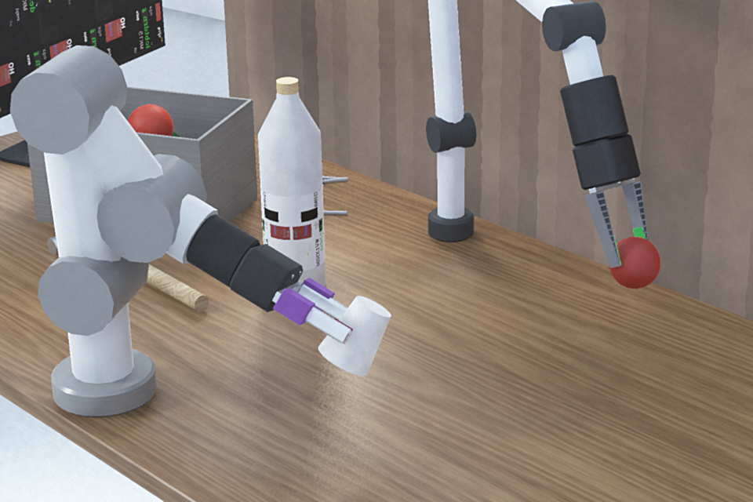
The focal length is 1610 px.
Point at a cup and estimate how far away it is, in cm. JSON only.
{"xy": [360, 338], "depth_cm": 190.0}
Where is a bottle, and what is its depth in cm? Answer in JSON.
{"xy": [292, 182], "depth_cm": 224.1}
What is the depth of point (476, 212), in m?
2.876
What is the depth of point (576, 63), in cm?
196.0
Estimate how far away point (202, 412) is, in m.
2.015
